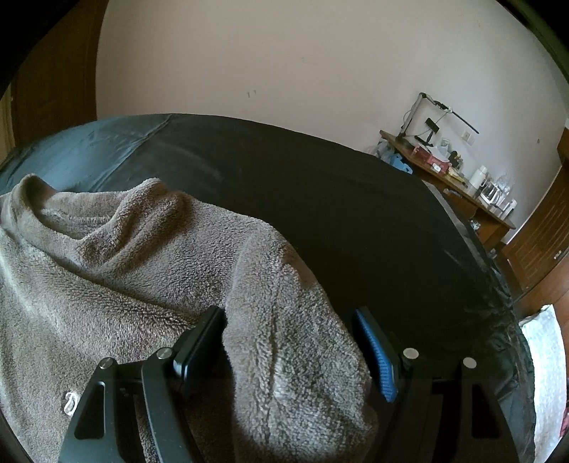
Need the farther of the spot at pixel (x=375, y=106) and the spot at pixel (x=196, y=327) from the camera.
[A] the spot at pixel (x=375, y=106)
[B] the spot at pixel (x=196, y=327)
A
Estimate depth: the spot at pixel (x=320, y=342).
[A] 9 cm
[B] 4 cm
[C] 2 cm
A
What is the depth value of the spot at pixel (x=193, y=248)?
[A] 13 cm
[B] 7 cm
A
Give the depth of the spot at pixel (x=332, y=82) relative to the camera.
[A] 10 cm
[B] 21 cm
[C] 47 cm
[D] 103 cm
D
